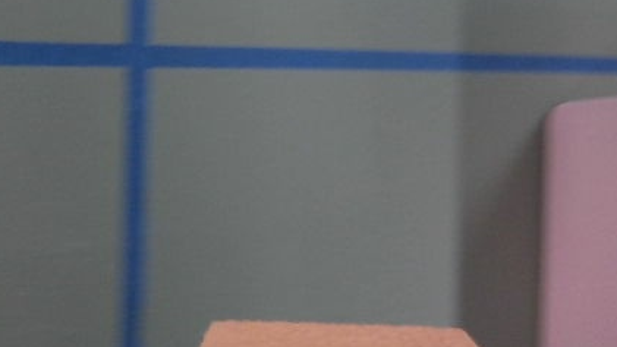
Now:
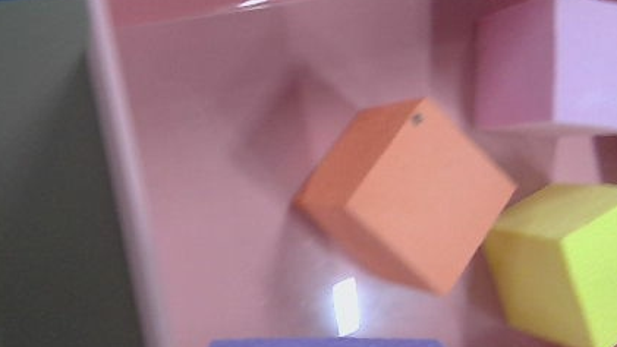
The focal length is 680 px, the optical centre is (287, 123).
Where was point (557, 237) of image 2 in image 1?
out of view
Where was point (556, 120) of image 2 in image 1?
out of view
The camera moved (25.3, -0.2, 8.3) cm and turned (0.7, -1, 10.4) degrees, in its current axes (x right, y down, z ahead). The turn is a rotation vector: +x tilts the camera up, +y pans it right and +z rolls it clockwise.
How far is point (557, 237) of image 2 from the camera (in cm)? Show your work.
Same point in image 1: out of view, so can't triangulate
Depth ≈ 32.5 cm
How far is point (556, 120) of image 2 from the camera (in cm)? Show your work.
Same point in image 1: out of view, so can't triangulate
Depth ≈ 32.9 cm
